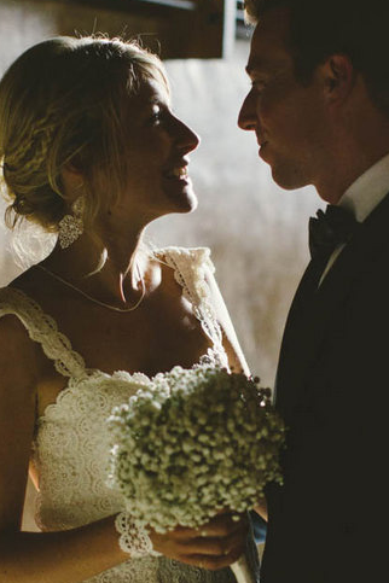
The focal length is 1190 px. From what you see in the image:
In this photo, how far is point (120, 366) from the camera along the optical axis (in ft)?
6.51

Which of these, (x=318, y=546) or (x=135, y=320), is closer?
(x=318, y=546)

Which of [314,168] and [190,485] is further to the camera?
[314,168]

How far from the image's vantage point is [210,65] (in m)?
4.23

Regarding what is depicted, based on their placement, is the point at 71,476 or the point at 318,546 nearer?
the point at 318,546

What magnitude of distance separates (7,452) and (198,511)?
418 mm

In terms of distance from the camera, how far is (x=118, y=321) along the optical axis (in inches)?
80.2

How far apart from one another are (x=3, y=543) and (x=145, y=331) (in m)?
0.46

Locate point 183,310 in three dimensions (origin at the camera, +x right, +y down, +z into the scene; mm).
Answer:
(-21, 35, 2146)

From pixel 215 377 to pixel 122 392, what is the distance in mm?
356

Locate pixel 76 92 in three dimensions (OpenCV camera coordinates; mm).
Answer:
(-192, -325, 1940)

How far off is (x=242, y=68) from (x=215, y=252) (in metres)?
0.69

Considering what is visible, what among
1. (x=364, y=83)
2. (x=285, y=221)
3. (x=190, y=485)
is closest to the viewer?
(x=190, y=485)

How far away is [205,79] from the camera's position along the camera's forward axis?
4.19m

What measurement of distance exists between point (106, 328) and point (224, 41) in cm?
188

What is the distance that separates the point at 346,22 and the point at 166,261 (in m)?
0.65

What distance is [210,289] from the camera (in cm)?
223

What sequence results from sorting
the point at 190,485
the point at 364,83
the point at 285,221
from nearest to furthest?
the point at 190,485 < the point at 364,83 < the point at 285,221

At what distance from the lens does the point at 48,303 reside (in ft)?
6.44

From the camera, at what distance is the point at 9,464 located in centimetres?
182

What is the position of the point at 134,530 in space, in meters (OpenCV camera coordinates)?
(-0.09, 0.35, 1.71)

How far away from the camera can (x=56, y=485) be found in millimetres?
1912

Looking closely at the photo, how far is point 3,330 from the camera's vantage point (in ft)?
6.10
